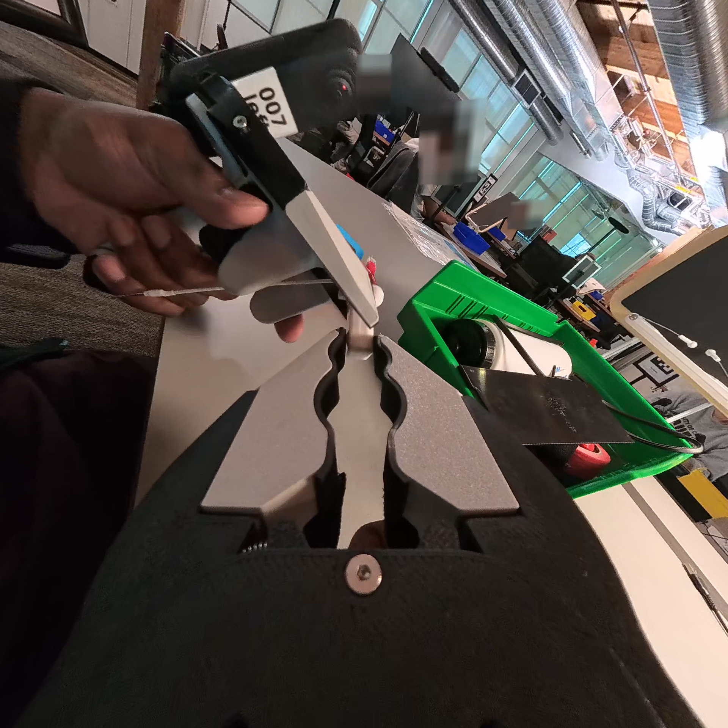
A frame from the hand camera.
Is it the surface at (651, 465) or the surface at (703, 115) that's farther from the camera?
the surface at (703, 115)

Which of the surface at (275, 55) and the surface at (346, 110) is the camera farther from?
the surface at (346, 110)

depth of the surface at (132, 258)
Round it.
about 16 cm

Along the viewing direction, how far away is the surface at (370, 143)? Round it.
about 316 cm

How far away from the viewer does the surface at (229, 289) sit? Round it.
about 15 cm

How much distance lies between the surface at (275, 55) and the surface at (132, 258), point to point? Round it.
about 14 cm

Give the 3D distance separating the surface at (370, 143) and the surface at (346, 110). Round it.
about 364 cm

